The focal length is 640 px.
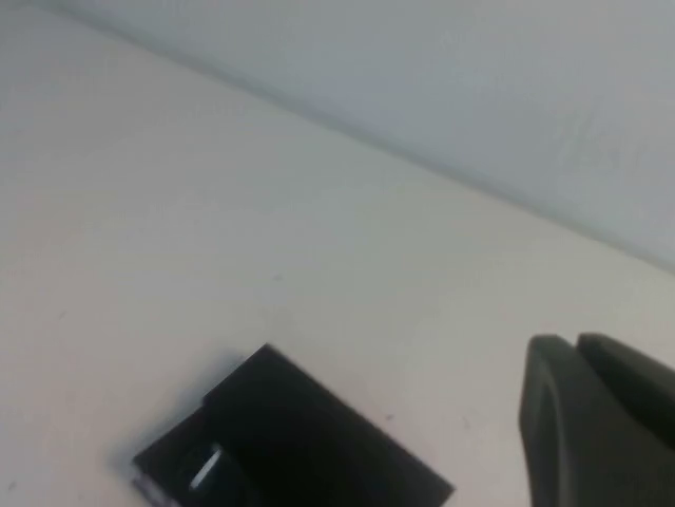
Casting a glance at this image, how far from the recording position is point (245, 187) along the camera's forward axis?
2.363 ft

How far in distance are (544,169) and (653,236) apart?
12.8 centimetres

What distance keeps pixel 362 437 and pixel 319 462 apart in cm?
3.4

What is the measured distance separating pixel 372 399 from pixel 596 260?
1.042 ft

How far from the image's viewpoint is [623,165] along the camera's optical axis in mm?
635

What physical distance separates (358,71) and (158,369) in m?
0.402

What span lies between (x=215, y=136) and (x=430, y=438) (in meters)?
0.471

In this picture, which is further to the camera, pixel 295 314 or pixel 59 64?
pixel 59 64

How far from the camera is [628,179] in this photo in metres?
0.642

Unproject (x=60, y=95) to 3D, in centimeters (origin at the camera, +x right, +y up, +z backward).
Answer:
(-35.5, 22.2, -83.5)

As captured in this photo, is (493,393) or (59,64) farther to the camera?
(59,64)

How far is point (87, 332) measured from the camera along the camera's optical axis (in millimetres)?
544

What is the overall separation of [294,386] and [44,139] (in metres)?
0.479

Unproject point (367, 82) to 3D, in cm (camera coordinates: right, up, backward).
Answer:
(3.6, 20.9, -72.8)

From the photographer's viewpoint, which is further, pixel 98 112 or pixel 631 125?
pixel 98 112

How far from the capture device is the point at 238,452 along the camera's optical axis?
0.434m

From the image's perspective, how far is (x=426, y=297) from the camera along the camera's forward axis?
24.32 inches

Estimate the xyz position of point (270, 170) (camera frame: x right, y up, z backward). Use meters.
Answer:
(-0.076, 0.113, -0.750)

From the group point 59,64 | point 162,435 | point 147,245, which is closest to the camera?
point 162,435

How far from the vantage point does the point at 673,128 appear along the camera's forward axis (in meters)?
0.591

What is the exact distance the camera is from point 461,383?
21.32 inches

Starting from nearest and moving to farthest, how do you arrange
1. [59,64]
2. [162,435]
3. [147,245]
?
1. [162,435]
2. [147,245]
3. [59,64]

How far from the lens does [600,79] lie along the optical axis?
1.965 ft
